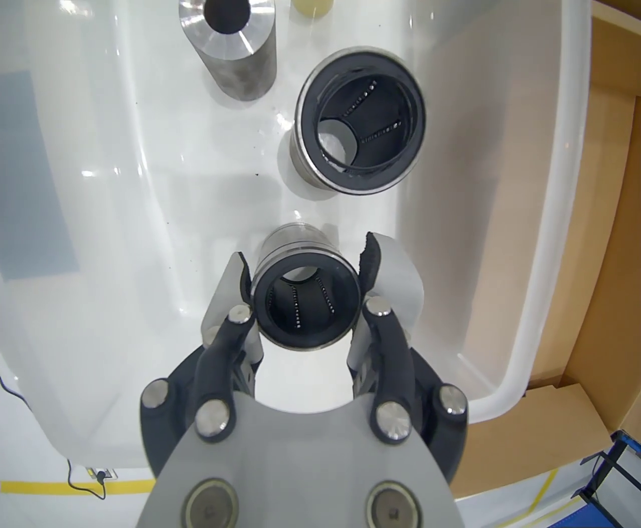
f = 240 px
Operator: How much distance separates the camera from the steel cylinder seen at 232,45?
A: 0.059 metres B: 0.215 metres C: 0.090 metres D: 0.139 metres
Robot: C
Operator: Estimate the camera's range to the large linear bearing seen at 357,133.
A: 0.090 metres B: 0.142 metres C: 0.057 metres D: 0.037 metres
Robot: B
Operator: Estimate depth: the surface at 509,198.
A: 0.092 metres B: 0.160 metres
Robot: A
Operator: Give an estimate of the distance between the large linear bearing seen at 357,133 and the steel cylinder seen at 232,45.
A: 0.135 metres B: 0.045 metres C: 0.078 metres
Robot: C
Operator: How far back from the lens is the surface at 392,270?
A: 0.053 metres B: 0.100 metres C: 0.028 metres
Robot: B
Operator: Which is nearest the camera out of the surface at 159,394 and the surface at 252,112?
A: the surface at 252,112 B: the surface at 159,394
Robot: B
Operator: Please give distance of the surface at 159,394 from the surface at 252,112.
A: 0.087 metres B: 0.149 metres C: 0.029 metres D: 0.050 metres
Robot: B
Operator: If you stretched a string from the surface at 449,63 straight to the surface at 392,270, how long would it be?
A: 0.227 metres B: 0.480 metres C: 0.108 metres D: 0.051 metres
Robot: C
